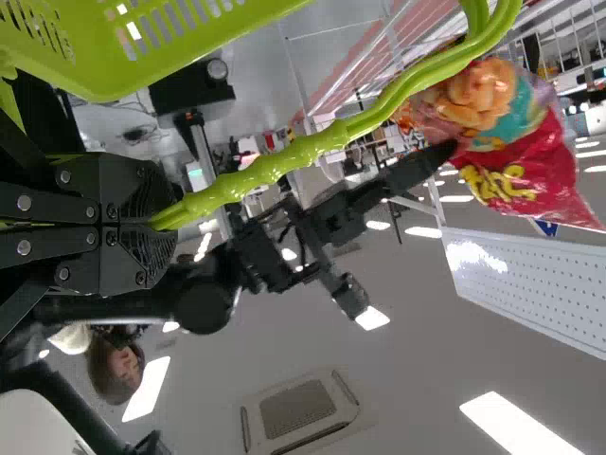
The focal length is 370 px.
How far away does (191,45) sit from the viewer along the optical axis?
1.155 ft

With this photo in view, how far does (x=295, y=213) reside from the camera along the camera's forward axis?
42.3 cm

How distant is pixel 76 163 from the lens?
15.2 centimetres

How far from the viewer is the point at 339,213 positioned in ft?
1.354

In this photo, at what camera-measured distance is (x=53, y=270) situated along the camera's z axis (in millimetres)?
142

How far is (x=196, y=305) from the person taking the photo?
42.6 cm
